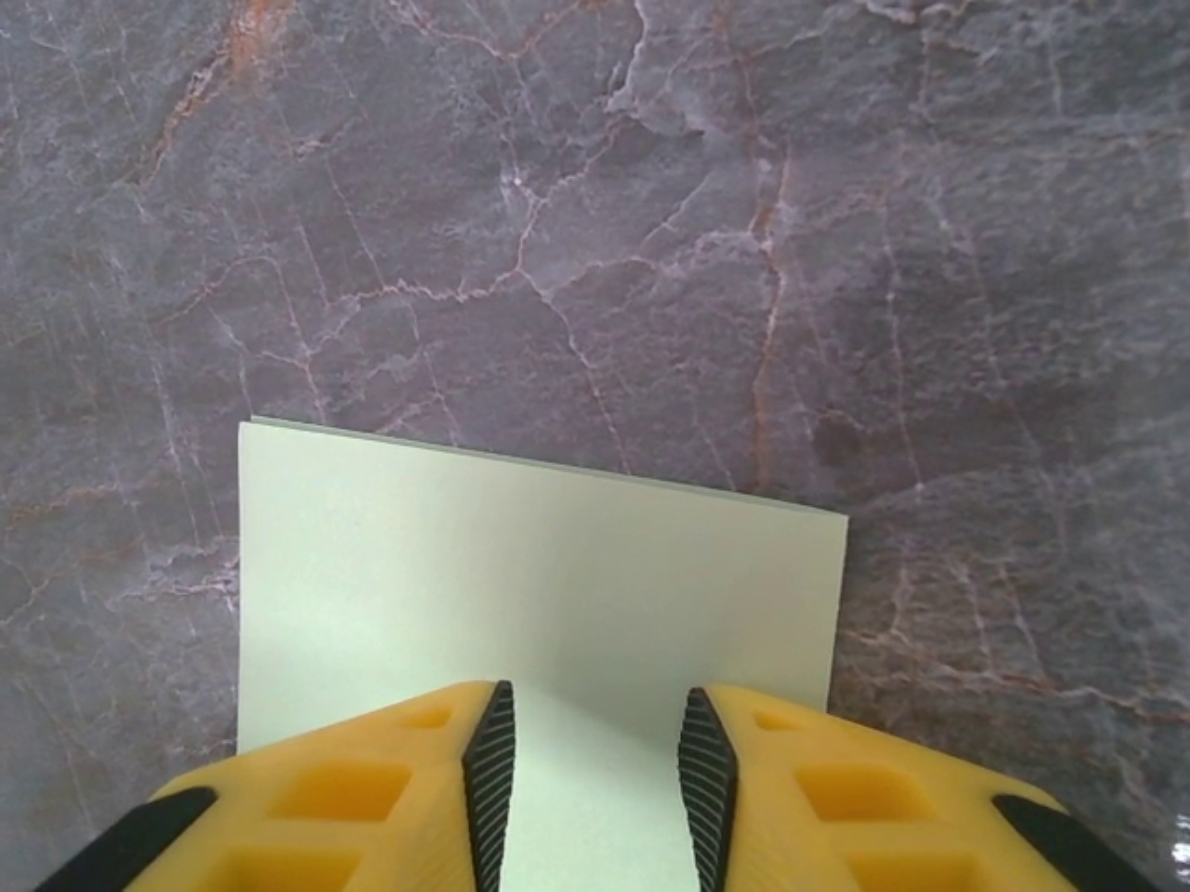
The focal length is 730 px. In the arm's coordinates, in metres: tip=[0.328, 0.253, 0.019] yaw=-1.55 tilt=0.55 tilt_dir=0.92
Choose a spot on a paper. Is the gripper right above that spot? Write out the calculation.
Paper: pixel (406, 571)
Spot straight below the gripper: (618, 699)
Gap right in the picture ≈ -0.035 m
Gap up in the picture ≈ 0.014 m
Picture right, in the arm's axes = (cos(yaw), sin(yaw)) = (cos(-1.55), sin(-1.55)) = (0.021, -1.000)
Picture up, in the arm's axes = (-sin(yaw), cos(yaw)) = (1.000, 0.021)
Move = gap right × picture right + gap up × picture up = -0.035 × (0.021, -1.000) + 0.014 × (1.000, 0.021) = (0.013, 0.035) m
Goal = tip + move = (0.328, 0.253) + (0.013, 0.035) = (0.341, 0.288) m
Distance to move = √(0.013² + 0.035²) = 0.037 m
Lined up (within 0.02 m)? 0.037 ≥ 0.02, so no
